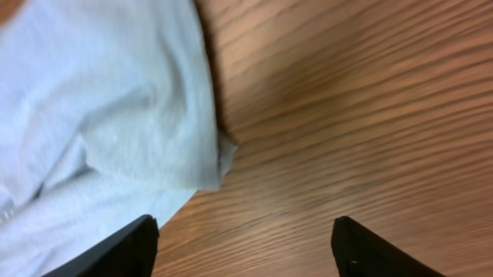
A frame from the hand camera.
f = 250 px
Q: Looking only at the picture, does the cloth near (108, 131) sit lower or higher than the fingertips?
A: Higher
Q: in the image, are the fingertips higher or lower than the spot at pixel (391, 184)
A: Lower
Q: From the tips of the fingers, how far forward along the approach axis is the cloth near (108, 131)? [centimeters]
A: 9.7 cm
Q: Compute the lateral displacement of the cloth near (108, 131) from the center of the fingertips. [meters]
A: Left: 0.101 m
